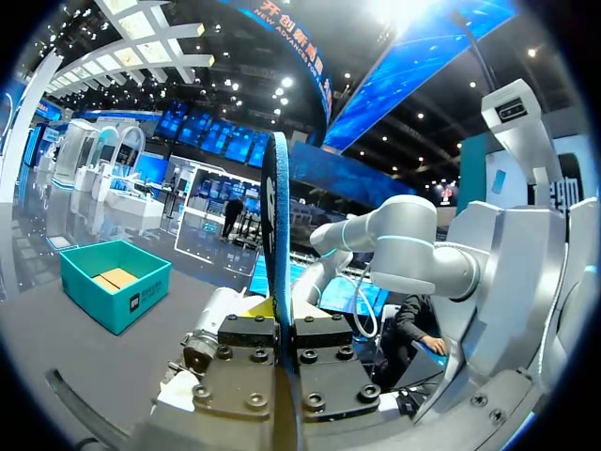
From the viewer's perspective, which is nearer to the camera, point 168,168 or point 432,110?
point 432,110

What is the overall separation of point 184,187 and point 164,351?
6.32 meters

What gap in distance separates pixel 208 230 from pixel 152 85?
572.8 cm

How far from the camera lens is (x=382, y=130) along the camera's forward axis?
205.20 inches

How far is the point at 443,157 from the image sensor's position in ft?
16.07

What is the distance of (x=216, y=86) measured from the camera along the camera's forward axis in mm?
4818

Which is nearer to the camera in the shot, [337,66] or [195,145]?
[337,66]

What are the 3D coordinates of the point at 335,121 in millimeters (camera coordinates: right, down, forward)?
(1175, -2896, 4977)

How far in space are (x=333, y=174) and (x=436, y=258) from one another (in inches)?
86.21

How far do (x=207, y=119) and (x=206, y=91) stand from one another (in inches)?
44.05

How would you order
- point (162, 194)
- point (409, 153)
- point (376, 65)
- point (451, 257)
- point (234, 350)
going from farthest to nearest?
point (409, 153) > point (162, 194) > point (376, 65) > point (451, 257) > point (234, 350)

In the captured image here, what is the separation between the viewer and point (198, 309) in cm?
67.1

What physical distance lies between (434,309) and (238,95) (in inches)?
264.64

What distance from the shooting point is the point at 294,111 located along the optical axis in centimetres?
531.8

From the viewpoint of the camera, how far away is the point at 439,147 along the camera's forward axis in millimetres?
4651

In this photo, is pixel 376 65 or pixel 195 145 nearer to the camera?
pixel 376 65

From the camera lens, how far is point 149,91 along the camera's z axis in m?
4.61

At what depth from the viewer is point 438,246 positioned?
0.32m

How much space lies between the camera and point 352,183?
2403 mm

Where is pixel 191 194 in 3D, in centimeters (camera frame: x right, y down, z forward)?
(-324.3, -97.1, 564.4)

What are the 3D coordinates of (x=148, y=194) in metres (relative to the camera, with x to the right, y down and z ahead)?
(-3.964, -0.841, 4.343)

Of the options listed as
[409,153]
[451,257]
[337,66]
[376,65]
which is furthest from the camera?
[409,153]

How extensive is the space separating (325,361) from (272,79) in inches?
223.37
